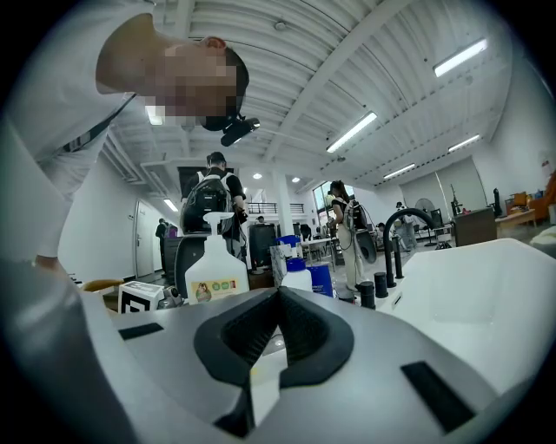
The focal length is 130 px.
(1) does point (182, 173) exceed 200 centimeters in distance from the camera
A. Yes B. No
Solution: A
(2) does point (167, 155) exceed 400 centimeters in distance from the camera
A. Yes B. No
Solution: B
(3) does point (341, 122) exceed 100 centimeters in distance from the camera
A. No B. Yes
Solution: B
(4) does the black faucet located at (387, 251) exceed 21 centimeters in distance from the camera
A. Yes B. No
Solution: A
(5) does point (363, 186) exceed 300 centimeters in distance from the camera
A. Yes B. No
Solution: A
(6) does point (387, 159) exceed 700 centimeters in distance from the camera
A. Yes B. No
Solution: B
